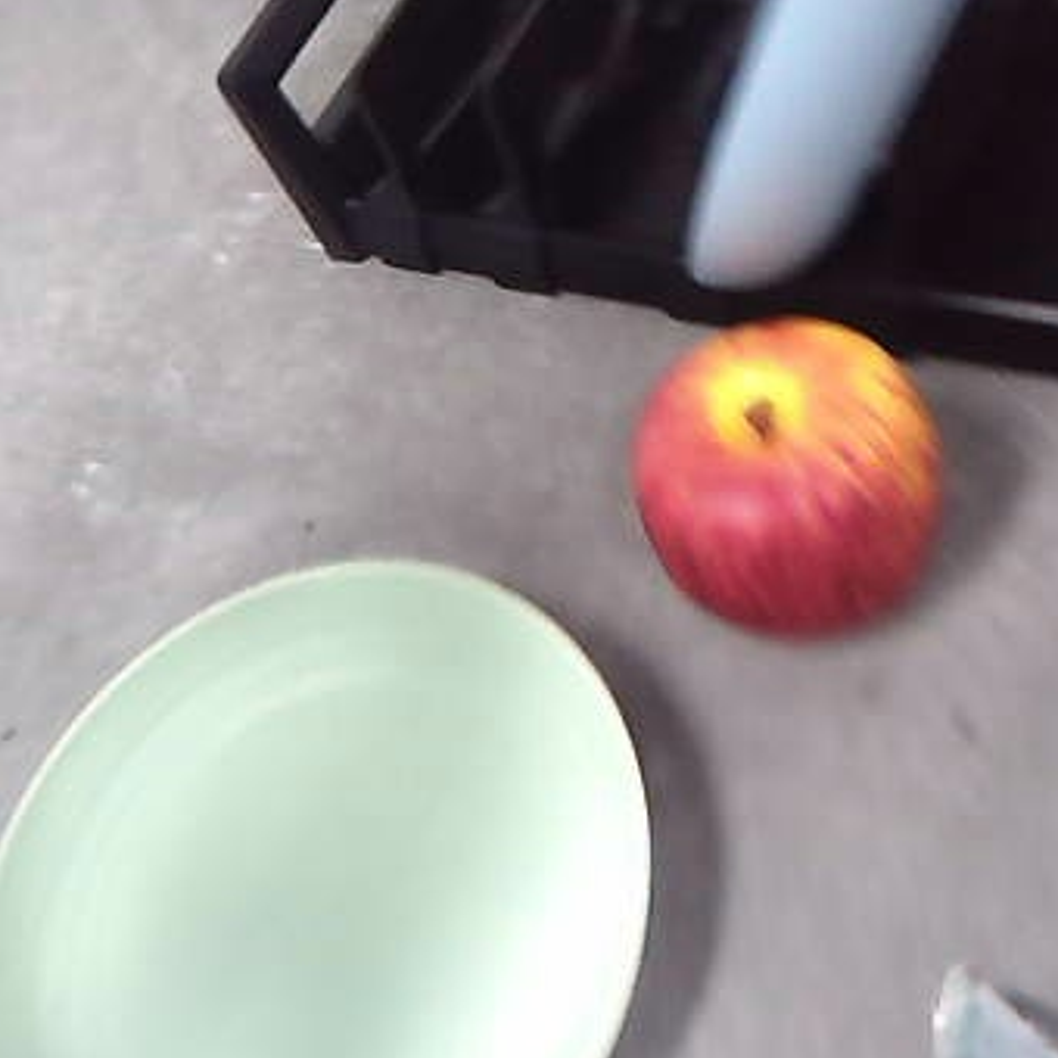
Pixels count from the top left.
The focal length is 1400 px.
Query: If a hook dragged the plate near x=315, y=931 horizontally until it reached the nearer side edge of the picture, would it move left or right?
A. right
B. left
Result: B
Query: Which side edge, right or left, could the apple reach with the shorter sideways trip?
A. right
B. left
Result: A
